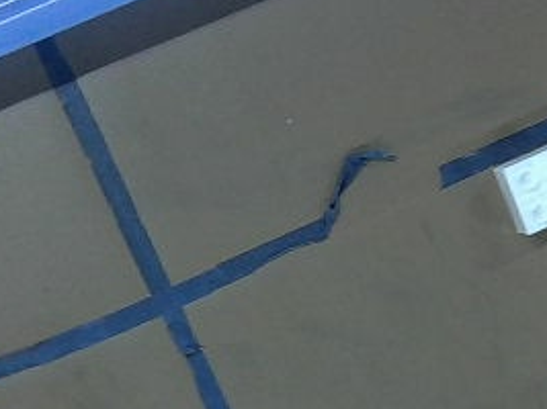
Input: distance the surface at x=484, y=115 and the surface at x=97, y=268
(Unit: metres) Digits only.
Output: 0.185
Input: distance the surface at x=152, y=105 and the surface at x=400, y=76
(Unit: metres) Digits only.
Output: 0.109
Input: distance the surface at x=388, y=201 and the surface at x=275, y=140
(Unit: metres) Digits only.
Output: 0.057
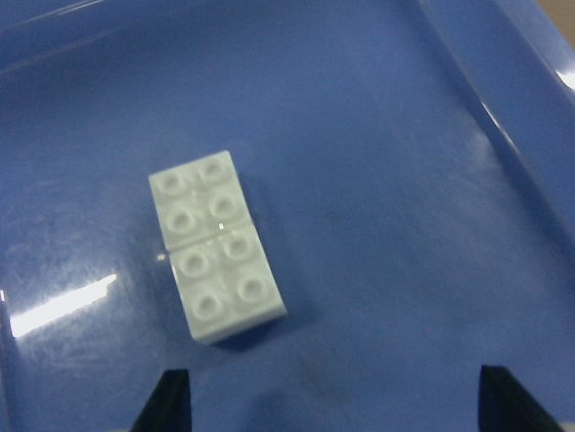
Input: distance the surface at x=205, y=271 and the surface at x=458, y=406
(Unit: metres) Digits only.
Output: 0.106
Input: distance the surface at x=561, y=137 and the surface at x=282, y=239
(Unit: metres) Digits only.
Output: 0.112
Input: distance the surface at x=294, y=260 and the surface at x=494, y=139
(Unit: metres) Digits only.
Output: 0.097
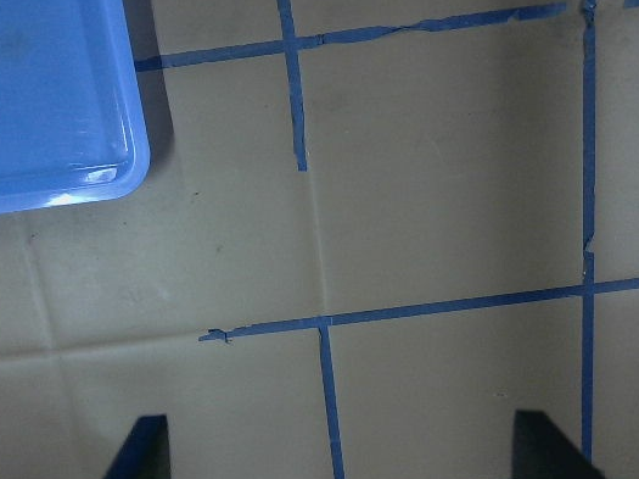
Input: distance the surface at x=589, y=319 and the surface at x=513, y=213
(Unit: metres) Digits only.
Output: 0.127
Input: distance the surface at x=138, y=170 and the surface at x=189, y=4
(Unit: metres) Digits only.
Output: 0.135
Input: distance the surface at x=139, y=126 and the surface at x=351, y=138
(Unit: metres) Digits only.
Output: 0.169
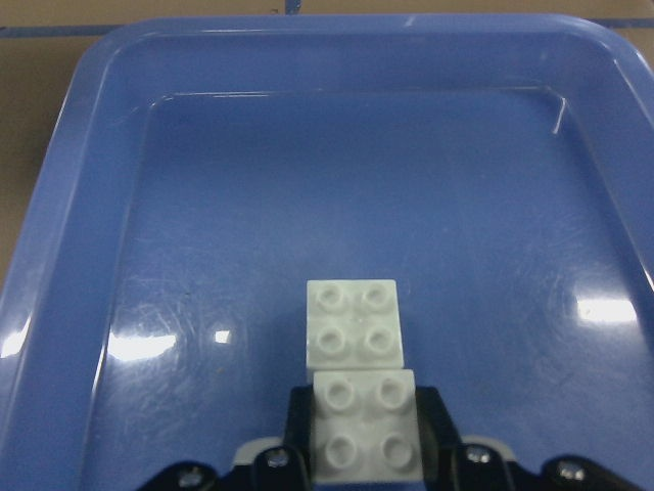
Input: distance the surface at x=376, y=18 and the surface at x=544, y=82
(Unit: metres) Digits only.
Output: 0.096
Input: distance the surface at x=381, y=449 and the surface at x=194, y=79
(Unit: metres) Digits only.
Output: 0.195
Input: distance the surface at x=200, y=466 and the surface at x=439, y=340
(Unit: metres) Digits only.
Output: 0.102
